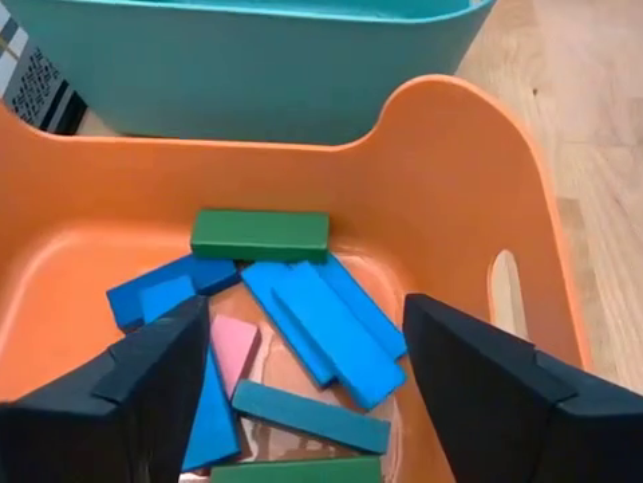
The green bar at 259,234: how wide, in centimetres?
Roughly 2.8 cm.

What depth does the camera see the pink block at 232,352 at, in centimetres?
22.4 cm, roughly.

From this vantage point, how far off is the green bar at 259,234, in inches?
I'd say 9.6 in.

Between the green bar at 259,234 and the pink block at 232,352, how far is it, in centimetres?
Around 6.6 cm.

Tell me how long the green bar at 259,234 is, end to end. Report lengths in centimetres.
Somewhere around 7.6 cm.

